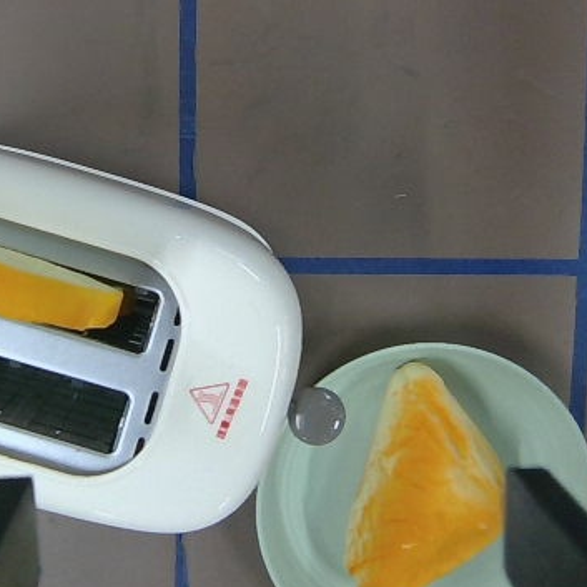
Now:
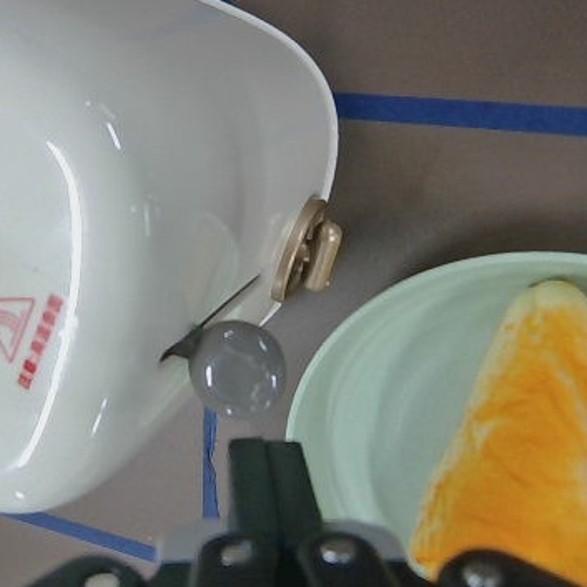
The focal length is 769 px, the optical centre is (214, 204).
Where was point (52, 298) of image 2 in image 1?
[241, 381]
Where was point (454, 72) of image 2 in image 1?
[341, 241]
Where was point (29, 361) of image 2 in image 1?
[224, 421]
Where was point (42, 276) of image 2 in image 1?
[235, 369]
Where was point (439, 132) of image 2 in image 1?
[334, 278]
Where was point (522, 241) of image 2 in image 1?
[388, 341]
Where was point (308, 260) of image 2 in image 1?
hidden
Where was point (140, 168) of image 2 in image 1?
[286, 304]
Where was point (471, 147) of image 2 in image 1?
[354, 286]
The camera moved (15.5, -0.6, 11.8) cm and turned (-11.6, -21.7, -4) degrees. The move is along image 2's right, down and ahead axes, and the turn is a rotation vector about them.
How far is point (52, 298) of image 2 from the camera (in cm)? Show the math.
In image 1: (241, 381)
Lens distortion: small
Corrected for the turn = (241, 381) rotated by (11.6, 21.7, 4) degrees = (539, 241)
Parallax in x = 539 − 52 = 487 px
Pixels from centre = 539 − 214 = 325 px
Depth = (focal length × move right − pixels from centre × move ahead) ÷ parallax = (769 × 15.5 − 325 × 11.8) ÷ 487 = (11919.5 − 3835) ÷ 487 = 8084.5 ÷ 487 = 16.6 cm
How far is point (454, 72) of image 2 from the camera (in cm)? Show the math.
In image 1: (341, 241)
Lens distortion: small
Corrected for the turn = (341, 241) rotated by (11.6, 21.7, 4) degrees = (684, 98)
Parallax in x = 684 − 454 = 230 px
Pixels from centre = 684 − 214 = 470 px
Depth = (focal length × move right − pixels from centre × move ahead) ÷ parallax = (769 × 15.5 − 470 × 11.8) ÷ 230 = (11919.5 − 5546) ÷ 230 = 6373.5 ÷ 230 = 27.7 cm
